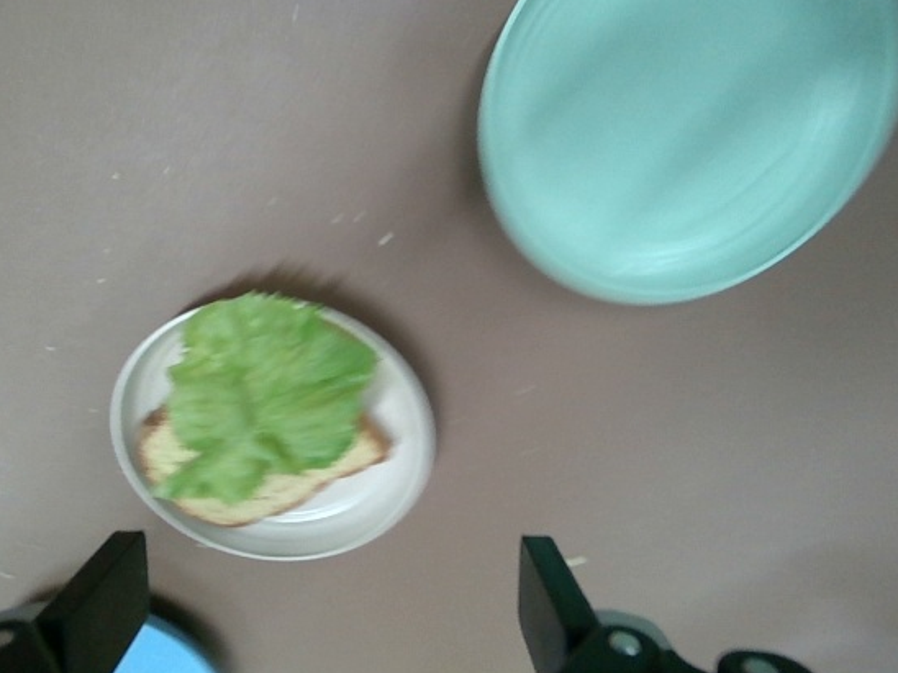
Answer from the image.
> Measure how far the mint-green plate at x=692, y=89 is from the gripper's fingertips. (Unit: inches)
approx 11.5 in
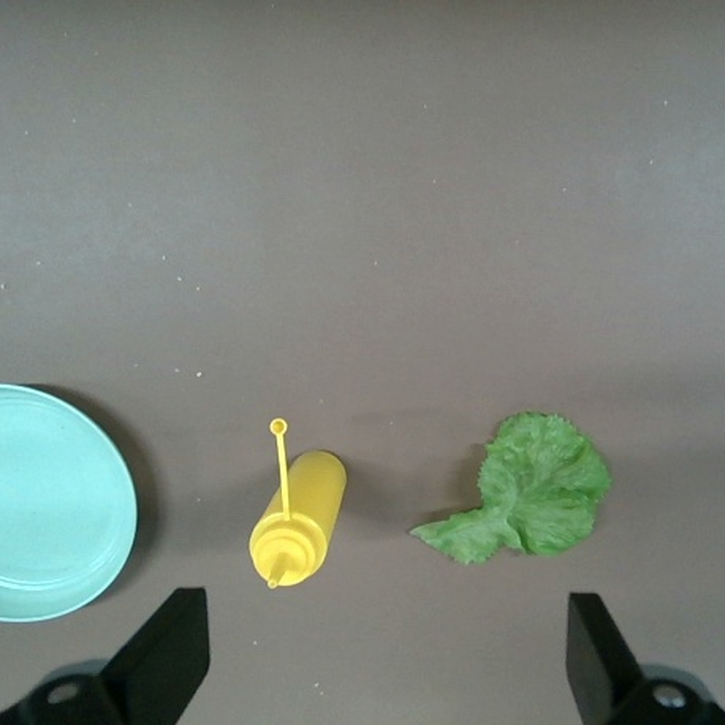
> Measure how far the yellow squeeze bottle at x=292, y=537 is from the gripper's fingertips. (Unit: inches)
approx 8.7 in
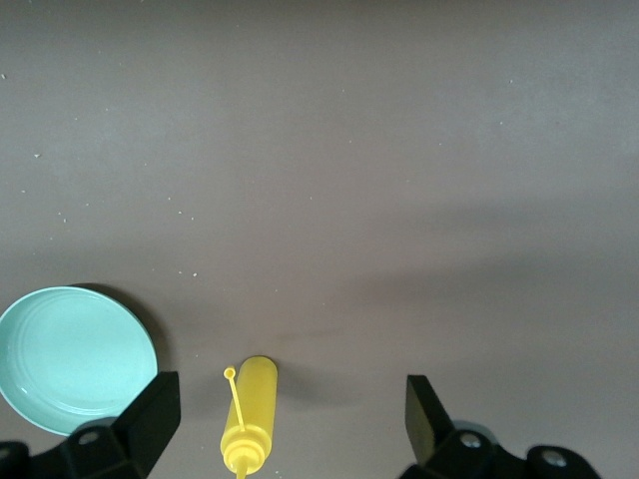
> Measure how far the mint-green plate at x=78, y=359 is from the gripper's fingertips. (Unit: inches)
approx 17.6 in
